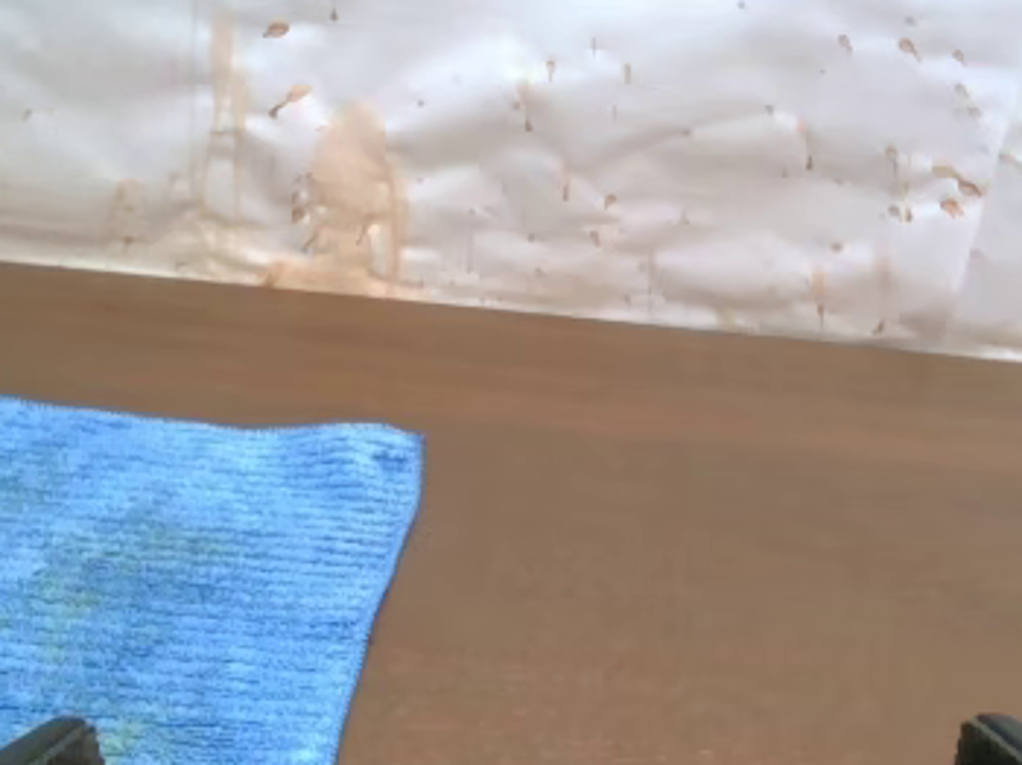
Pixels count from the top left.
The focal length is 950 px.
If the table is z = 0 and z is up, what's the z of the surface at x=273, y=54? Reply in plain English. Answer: Its height is 14.0cm.
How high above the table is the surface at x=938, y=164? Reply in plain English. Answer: It's 11.7cm up.
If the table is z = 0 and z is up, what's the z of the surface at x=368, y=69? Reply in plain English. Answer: Its height is 13.7cm.
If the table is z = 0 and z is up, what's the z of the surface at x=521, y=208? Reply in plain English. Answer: Its height is 6.3cm.
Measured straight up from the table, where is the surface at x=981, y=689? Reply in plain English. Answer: It's 0.0cm up.
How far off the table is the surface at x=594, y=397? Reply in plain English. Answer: Its height is 0.0cm.
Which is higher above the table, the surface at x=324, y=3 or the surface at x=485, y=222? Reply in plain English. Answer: The surface at x=324, y=3 is higher.
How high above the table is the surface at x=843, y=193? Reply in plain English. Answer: It's 9.4cm up.
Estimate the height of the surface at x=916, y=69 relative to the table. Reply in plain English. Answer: Its height is 16.9cm.
